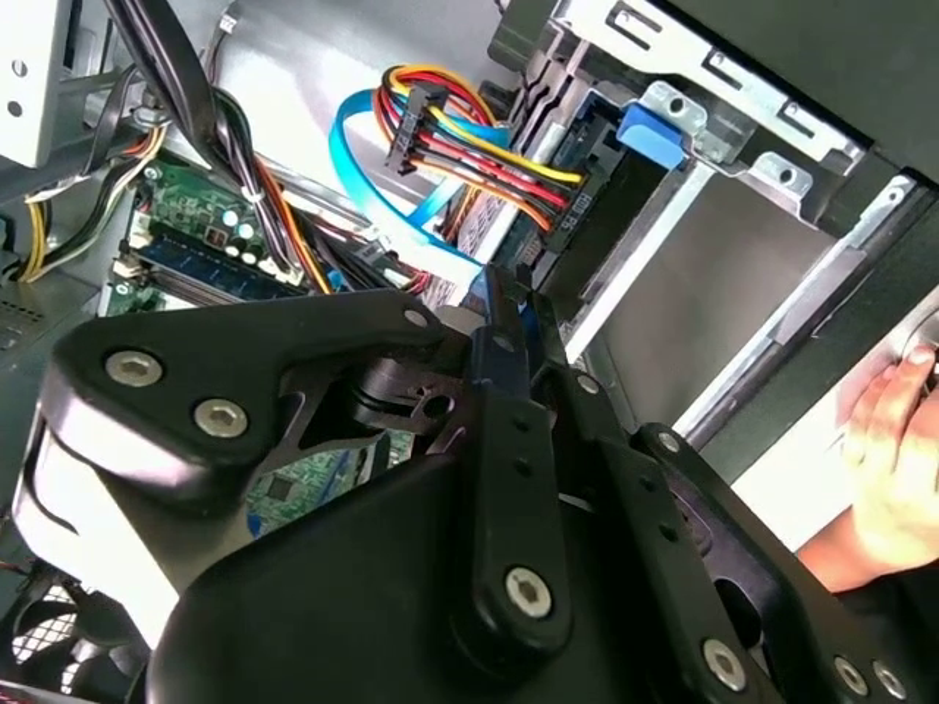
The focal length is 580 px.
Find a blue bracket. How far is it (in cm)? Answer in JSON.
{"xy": [643, 131], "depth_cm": 14.1}
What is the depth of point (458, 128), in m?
0.149
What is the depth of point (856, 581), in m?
0.477
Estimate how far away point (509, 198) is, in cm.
15.5
